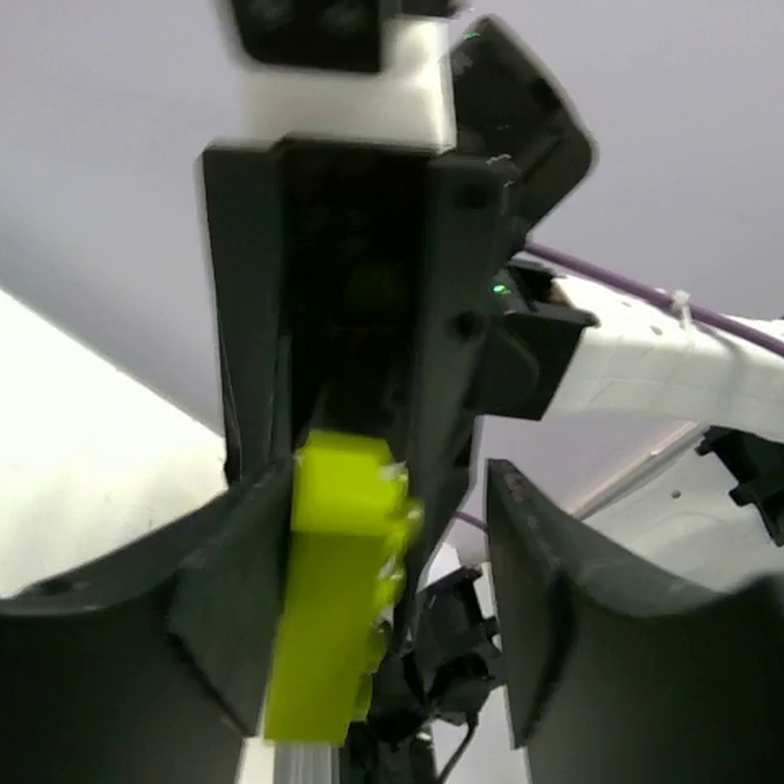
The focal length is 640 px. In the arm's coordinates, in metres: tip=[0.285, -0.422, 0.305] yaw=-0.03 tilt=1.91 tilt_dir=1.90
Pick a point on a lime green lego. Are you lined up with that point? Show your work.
Lime green lego: pixel (355, 518)
Where the gripper would land if lowered vertically: (387, 470)
Error right in the image ≈ -0.003 m
Error up in the image ≈ -0.019 m
Image right, in the arm's axes = (cos(yaw), sin(yaw)) = (cos(-0.03), sin(-0.03)) = (1.000, -0.030)
Image up, in the arm's axes = (-sin(yaw), cos(yaw)) = (0.030, 1.000)
Move = error right × image right + error up × image up = -0.003 × (1.000, -0.030) + (-0.019) × (0.030, 1.000) = (-0.004, -0.019) m
New position = tip + move = (0.285, -0.422) + (-0.004, -0.019) = (0.281, -0.441) m
Distance to move = √((-0.004)² + (-0.019)²) = 0.019 m
Lined up (within 0.02 m)? 0.019 < 0.02, so yes
